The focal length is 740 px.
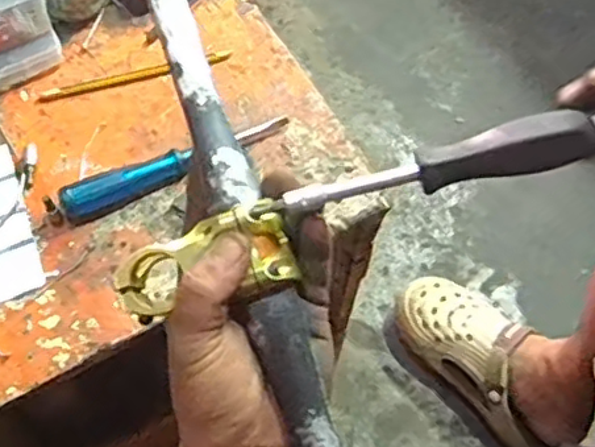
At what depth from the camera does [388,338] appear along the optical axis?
105.3cm

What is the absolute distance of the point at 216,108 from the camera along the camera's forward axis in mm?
400

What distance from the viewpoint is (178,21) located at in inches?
16.06

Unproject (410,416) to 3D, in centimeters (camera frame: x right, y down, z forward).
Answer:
(15.1, 25.9, 102.6)

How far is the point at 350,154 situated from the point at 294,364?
29.6 cm

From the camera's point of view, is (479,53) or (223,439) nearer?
(223,439)

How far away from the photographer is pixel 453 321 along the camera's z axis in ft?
3.251

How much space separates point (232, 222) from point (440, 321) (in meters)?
0.664

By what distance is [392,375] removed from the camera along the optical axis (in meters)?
1.043

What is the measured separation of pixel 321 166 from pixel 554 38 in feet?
2.950

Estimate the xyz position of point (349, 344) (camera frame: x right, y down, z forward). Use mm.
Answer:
(74, 174, 1084)

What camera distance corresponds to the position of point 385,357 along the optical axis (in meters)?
1.048

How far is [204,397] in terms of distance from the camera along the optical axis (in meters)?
0.364

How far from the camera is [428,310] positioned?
0.994 meters

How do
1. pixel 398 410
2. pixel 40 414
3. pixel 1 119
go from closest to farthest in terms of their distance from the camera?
pixel 1 119 → pixel 40 414 → pixel 398 410

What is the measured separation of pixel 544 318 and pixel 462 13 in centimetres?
56.8

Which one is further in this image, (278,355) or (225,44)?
(225,44)

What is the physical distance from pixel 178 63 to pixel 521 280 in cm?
81.4

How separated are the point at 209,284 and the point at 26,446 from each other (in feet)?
1.852

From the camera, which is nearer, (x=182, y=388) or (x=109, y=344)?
(x=182, y=388)

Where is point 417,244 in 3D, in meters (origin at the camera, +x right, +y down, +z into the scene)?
(0.176, 0.031, 1.109)

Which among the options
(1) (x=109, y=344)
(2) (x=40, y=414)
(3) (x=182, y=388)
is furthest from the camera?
(2) (x=40, y=414)

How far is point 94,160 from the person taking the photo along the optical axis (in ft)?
2.062
